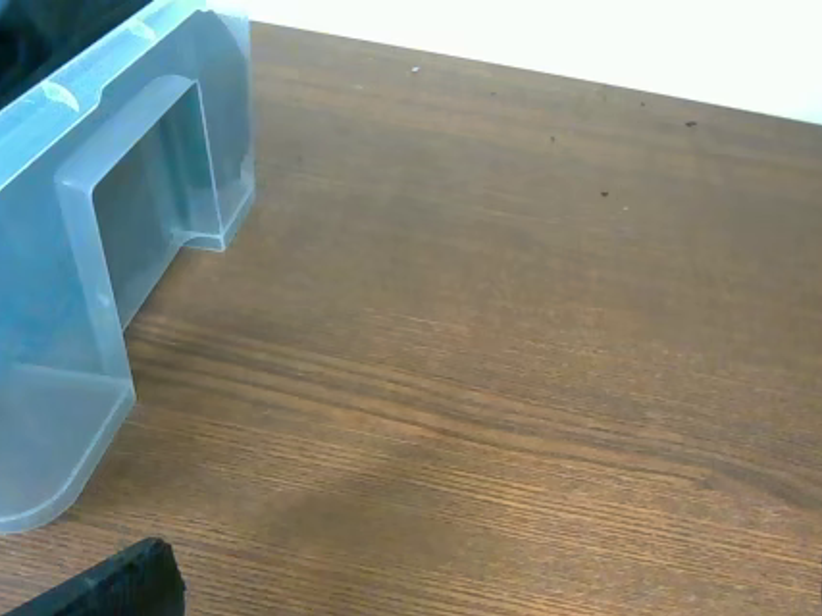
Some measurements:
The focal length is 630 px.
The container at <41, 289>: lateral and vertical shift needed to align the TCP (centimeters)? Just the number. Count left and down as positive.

[14.1, -0.4]

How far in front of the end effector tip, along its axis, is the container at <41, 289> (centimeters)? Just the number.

11.5

